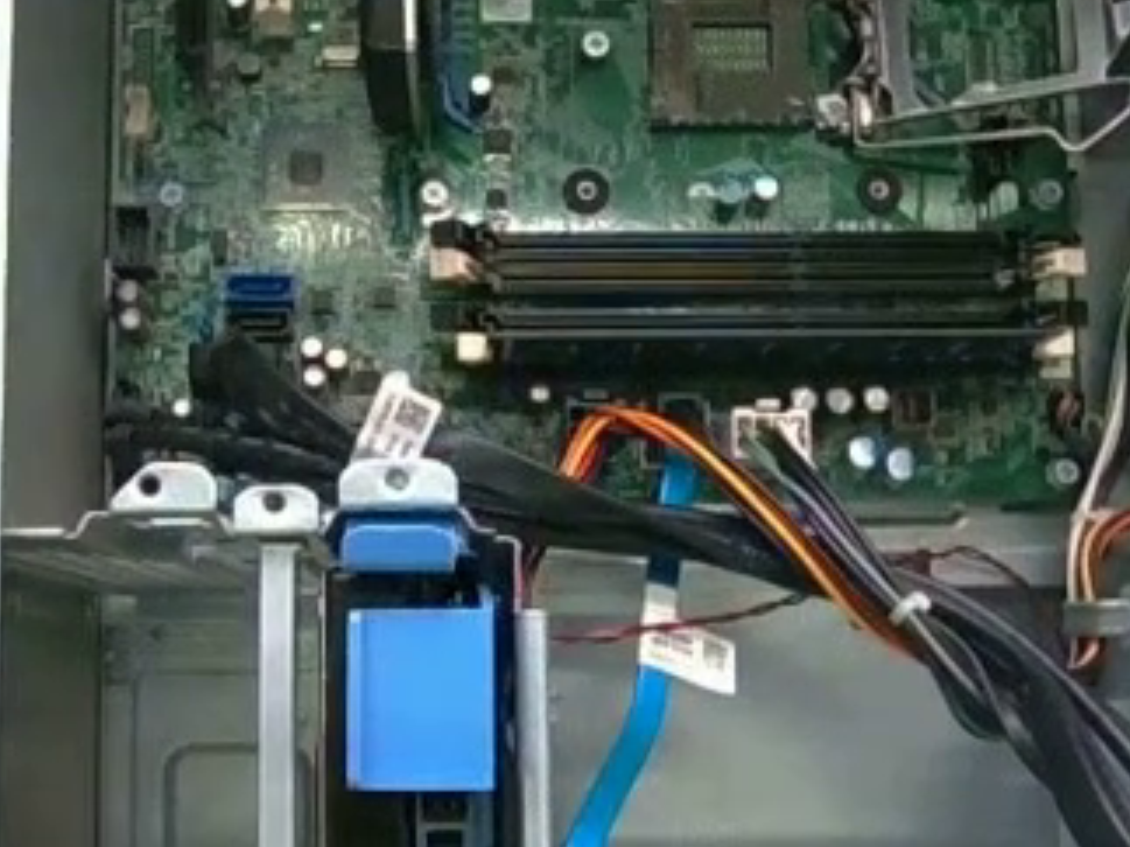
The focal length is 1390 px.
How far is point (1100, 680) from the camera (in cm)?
32.3
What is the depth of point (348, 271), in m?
0.357
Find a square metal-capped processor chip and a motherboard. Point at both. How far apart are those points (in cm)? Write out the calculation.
Square metal-capped processor chip: at (729, 36), depth ≈ 36.3 cm
Motherboard: at (495, 75), depth ≈ 36.3 cm
Offset across the image ≈ 6.2 cm
Depth offset = 36.3 - 36.3 = 0.0 cm
Distance = sqrt(offset across the image^2 + depth offset^2) = sqrt(6.2^2 + 0.0^2) = 6.2 cm
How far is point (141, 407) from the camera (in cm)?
32.4
